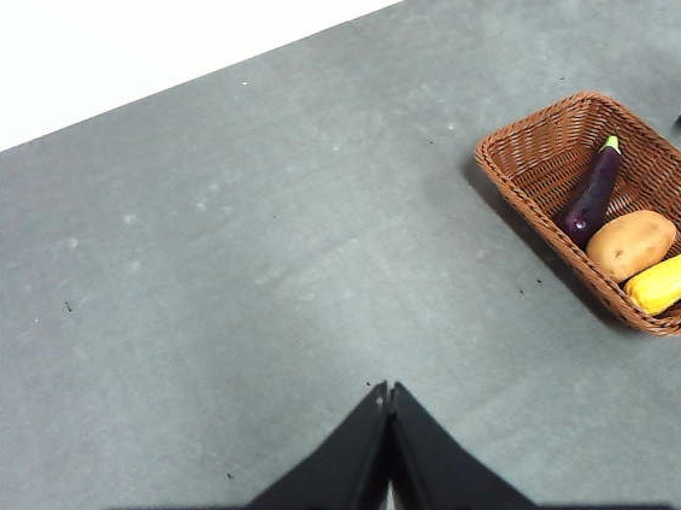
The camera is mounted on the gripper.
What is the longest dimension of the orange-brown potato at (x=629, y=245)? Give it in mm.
I'd guess 93 mm.
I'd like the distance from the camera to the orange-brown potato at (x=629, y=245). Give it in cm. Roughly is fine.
Looks like 55 cm.
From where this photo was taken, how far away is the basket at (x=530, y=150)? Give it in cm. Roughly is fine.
The depth is 66 cm.
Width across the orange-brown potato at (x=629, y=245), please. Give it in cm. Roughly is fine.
Approximately 6 cm.
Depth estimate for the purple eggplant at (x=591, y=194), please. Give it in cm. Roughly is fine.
Roughly 60 cm from the viewpoint.
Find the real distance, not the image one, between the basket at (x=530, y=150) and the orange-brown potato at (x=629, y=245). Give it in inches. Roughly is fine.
About 7 in.
